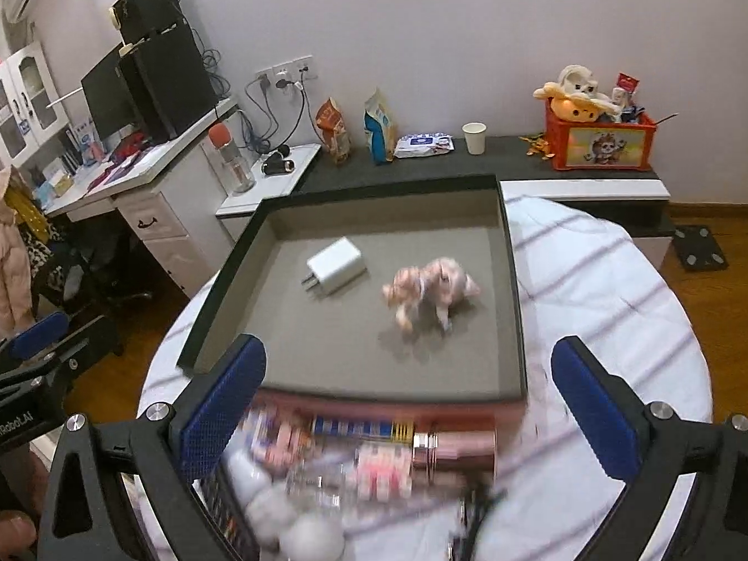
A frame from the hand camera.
Prompt: If I nudge the charger away from the pink metal cylinder at (455, 451), which way does it travel in the photo, right or left?
Response: Left.

Prompt: To tow the pink metal cylinder at (455, 451) over to the charger, which way should the robot drag it, right or left?
Response: Left.

Prompt: If both were the same real size, which would look bigger in the photo: the pink metal cylinder at (455, 451) or the charger?
Response: The pink metal cylinder.

Prompt: Suppose a cable pulls the pink metal cylinder at (455, 451) and the charger toward the lens at the same speed. Does the charger arrive first?
Response: No.

